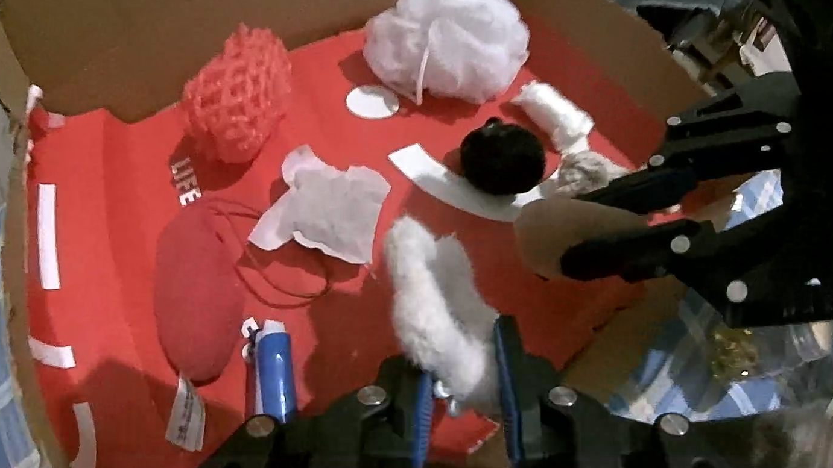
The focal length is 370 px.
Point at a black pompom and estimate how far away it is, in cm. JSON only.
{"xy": [502, 159], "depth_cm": 17.2}
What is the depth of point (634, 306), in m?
0.162
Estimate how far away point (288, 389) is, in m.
0.111
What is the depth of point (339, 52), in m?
0.221
